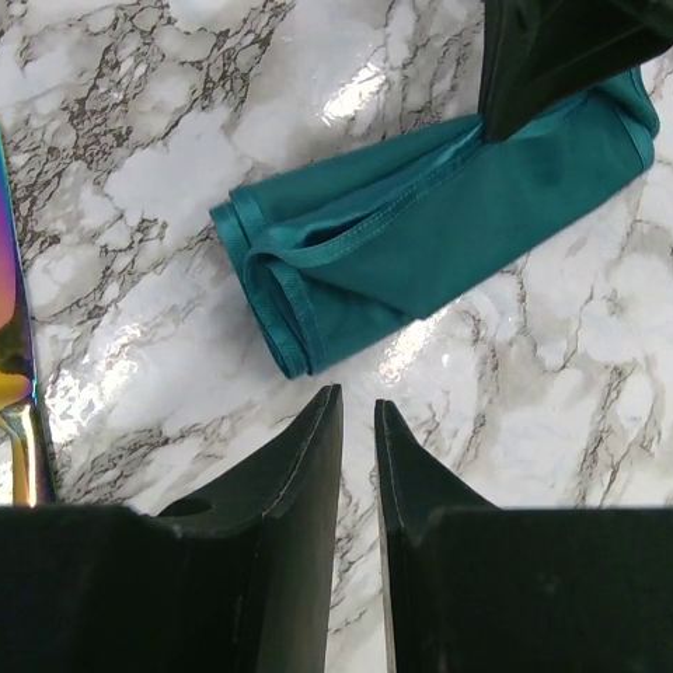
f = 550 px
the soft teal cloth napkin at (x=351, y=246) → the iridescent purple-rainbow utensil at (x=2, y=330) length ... 13.9 cm
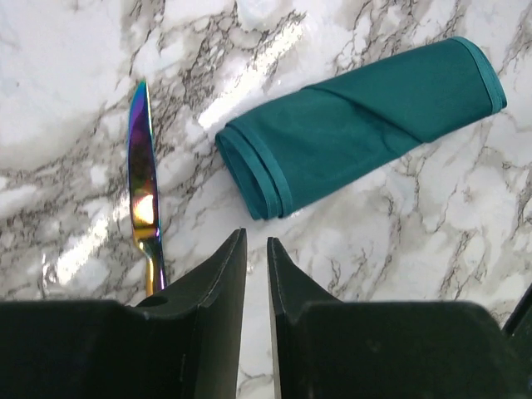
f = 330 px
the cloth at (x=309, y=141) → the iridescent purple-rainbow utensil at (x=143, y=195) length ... 12.7 cm
